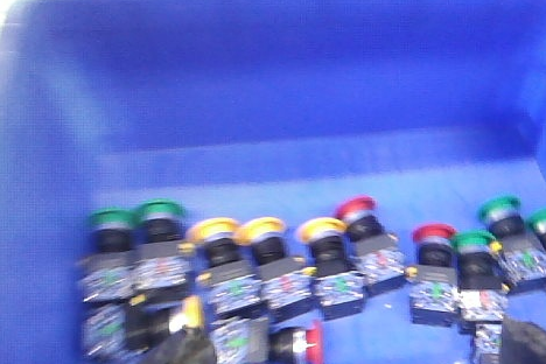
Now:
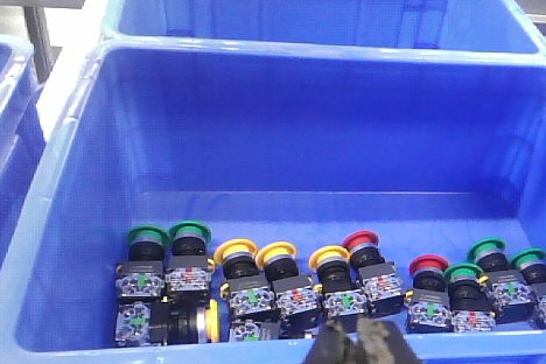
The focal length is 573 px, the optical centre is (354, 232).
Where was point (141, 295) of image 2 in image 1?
[111, 297]
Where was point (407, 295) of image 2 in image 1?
[410, 272]
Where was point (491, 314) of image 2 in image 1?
[504, 291]
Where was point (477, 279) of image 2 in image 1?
[489, 248]
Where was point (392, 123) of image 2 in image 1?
[387, 60]
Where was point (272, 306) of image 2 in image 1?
[259, 297]
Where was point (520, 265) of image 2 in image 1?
[539, 227]
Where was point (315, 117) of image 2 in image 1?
[294, 61]
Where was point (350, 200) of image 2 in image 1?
[343, 148]
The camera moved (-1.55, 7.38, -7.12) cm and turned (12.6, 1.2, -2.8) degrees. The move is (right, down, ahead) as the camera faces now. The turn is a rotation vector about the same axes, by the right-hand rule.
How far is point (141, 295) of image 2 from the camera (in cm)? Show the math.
In image 1: (111, 297)
Lens distortion: small
Without the rotation = (111, 297) rotated by (-12.6, -1.2, 2.8) degrees = (78, 418)
Disparity in y = 418 - 295 = 123 px
Pixels from centre = 418 - 232 = 186 px
Depth = (focal length * move down - pixels from centre * move ahead) / disparity = (573 * 7.38 - 186 * (-7.12)) / 123 = (4228.74 - (-1324.32)) / 123 = 5553.06 / 123 = 45.1 cm
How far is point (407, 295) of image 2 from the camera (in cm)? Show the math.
In image 1: (410, 272)
Lens distortion: small
Without the rotation = (410, 272) rotated by (-12.6, -1.2, 2.8) degrees = (395, 405)
Disparity in y = 405 - 295 = 110 px
Pixels from centre = 405 - 232 = 173 px
Depth = (focal length * move down - pixels from centre * move ahead) / disparity = (573 * 7.38 - 173 * (-7.12)) / 110 = (4228.74 - (-1231.76)) / 110 = 5460.5 / 110 = 49.6 cm
